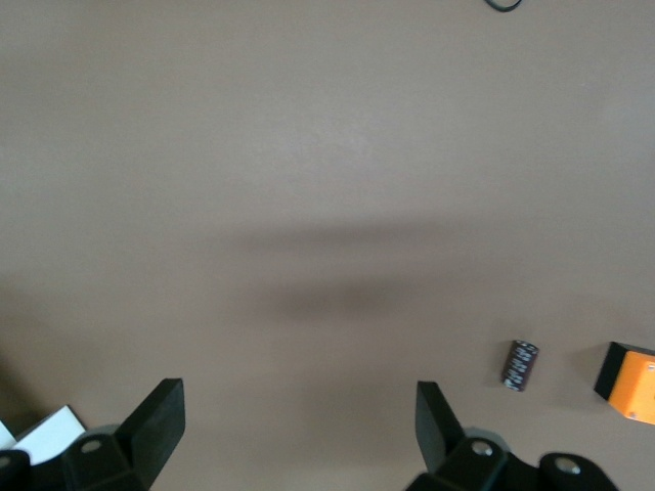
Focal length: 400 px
<question>Measure longest side of the small black cylinder @ (521, 364). Reply in plain English.</question>
<answer>7 cm, roughly.</answer>
<question>Estimate the distance that separates the orange box @ (629, 382) and the small black cylinder @ (521, 364). Reply in plain English.</question>
<answer>About 13 cm, straight-line.</answer>
